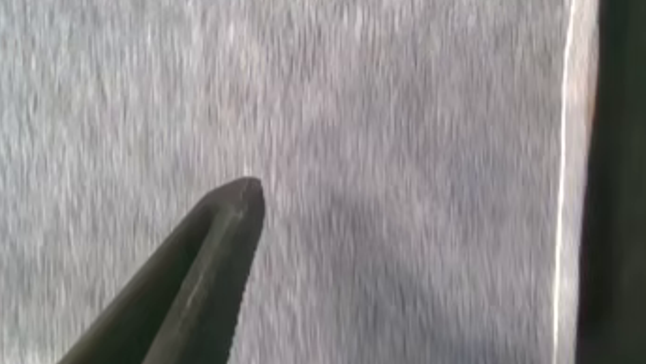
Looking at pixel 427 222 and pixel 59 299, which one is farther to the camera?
pixel 59 299

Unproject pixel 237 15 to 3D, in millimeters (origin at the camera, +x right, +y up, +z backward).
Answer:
(-20, 41, -160)

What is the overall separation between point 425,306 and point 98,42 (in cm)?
10.9

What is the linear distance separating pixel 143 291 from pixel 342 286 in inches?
3.01

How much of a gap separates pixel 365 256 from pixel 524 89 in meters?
0.060

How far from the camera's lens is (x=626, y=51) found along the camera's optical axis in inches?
5.63

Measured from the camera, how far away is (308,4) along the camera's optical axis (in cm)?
15.6

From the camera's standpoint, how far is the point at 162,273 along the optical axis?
100 mm

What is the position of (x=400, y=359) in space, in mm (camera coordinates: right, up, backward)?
(22, -49, -164)

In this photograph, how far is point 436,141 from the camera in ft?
0.506

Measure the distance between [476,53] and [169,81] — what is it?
78 mm

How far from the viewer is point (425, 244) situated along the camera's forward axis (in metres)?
0.159

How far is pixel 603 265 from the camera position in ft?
0.487

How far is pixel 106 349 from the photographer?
0.289 feet

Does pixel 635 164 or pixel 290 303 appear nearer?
pixel 635 164

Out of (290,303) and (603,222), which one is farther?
(290,303)

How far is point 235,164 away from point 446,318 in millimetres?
69

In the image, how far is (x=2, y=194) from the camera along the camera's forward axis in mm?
181

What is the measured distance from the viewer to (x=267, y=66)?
16.0 cm

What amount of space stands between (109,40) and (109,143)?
2.6 cm

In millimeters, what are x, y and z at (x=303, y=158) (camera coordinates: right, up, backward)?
(-4, 6, -162)
